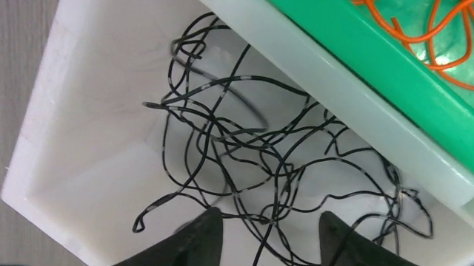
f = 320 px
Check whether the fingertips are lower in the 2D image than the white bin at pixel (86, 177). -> Yep
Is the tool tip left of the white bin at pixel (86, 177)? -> Nope
